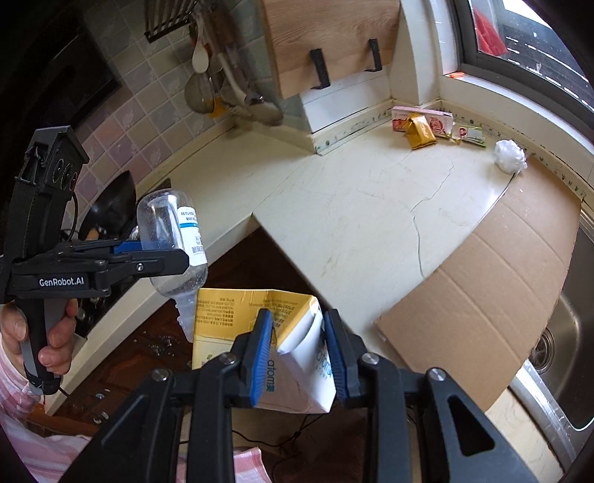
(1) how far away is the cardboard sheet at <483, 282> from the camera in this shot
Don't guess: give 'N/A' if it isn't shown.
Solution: 0.196 m.
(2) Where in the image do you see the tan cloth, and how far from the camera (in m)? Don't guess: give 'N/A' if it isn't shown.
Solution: N/A
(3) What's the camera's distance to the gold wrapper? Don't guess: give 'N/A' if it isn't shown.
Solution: 0.343 m.
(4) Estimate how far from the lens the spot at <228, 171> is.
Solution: 0.528 m.
